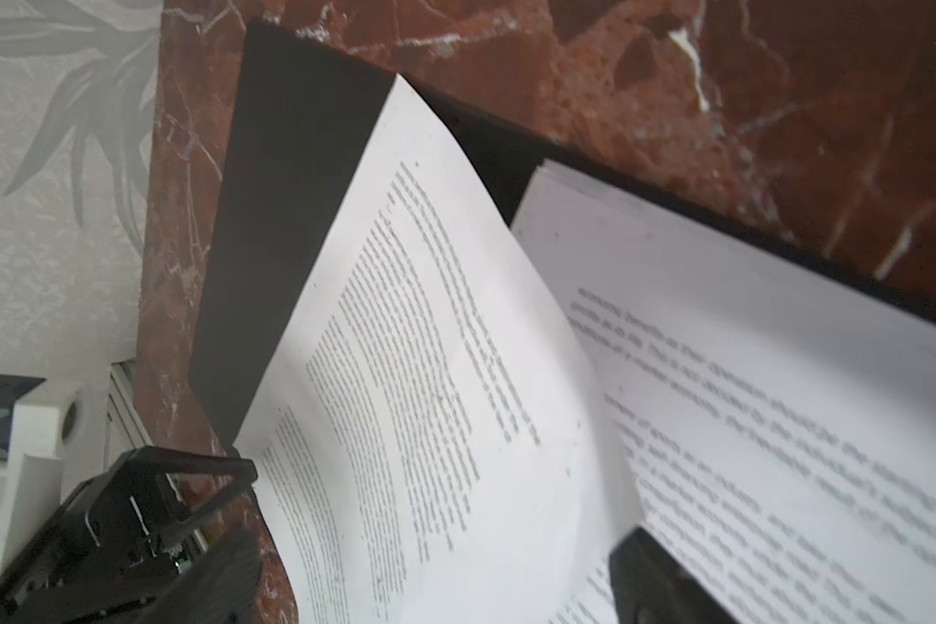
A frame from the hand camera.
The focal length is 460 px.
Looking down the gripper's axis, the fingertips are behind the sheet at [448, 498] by 3.3 inches.
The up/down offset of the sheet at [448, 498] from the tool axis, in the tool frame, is 3.5 inches down.
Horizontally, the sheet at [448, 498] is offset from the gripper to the right.
